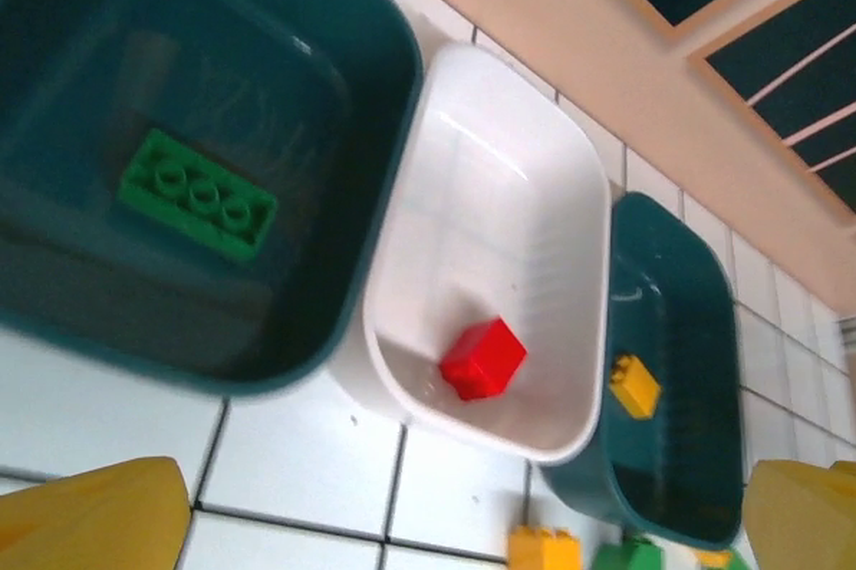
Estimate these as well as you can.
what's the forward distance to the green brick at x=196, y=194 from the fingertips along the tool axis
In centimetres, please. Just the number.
18.8
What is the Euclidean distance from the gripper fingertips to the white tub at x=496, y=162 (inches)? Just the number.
14.2
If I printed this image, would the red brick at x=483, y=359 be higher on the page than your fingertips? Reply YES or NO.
YES
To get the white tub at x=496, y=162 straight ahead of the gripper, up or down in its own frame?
down
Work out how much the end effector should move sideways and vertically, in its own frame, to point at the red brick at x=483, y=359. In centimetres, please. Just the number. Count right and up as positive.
1.3, -11.7
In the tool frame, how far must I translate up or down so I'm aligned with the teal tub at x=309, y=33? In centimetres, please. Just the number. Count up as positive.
5.4
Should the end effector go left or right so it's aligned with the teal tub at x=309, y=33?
left
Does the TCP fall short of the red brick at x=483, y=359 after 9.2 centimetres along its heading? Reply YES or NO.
YES
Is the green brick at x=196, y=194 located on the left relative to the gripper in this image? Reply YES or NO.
YES
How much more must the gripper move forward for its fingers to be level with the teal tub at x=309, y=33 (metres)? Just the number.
0.303
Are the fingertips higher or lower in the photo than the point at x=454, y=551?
higher
